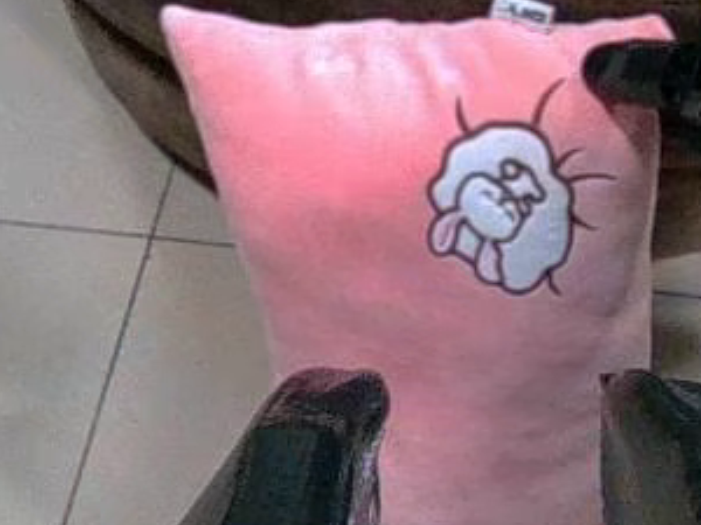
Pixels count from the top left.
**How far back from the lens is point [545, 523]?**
60.4 cm.

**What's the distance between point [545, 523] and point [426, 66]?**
31.1 cm.

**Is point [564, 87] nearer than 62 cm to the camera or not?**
Yep.

